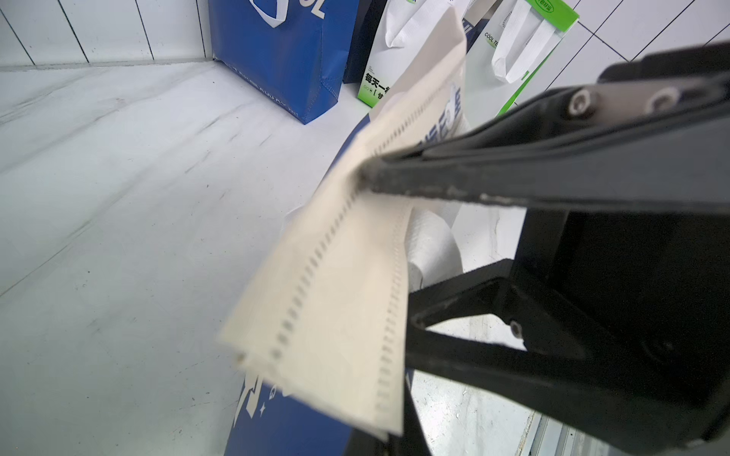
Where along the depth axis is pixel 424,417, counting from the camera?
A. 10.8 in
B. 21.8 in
A
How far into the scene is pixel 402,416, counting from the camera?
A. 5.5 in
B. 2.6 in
B
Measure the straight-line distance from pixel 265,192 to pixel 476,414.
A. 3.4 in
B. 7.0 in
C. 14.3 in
C
